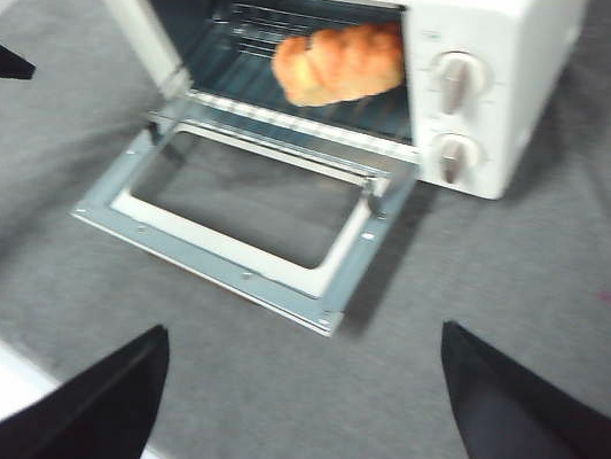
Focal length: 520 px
Report the depth value at the oven at <500, 13>.
10.9in.
Which one is more in the foreground, the spot at pixel <94, 335> or the bread at <338, 62>?
The bread at <338, 62>, it seems.
ok so the spot at pixel <157, 222> and the spot at pixel <517, 135>, which one is further away from the camera in this shot
That's the spot at pixel <157, 222>.
how far away is the spot at pixel <118, 94> from the camera in this shot
Close to 25.5in.
What distance separates the spot at pixel <60, 289> from the camera?
That's 20.0in.
Let me know whether the spot at pixel <323, 440> is farther from the camera than 7in. True or false?
True.
Between the spot at pixel <60, 289> and the bread at <338, 62>, how far is it?
Best guess: 13.5in.
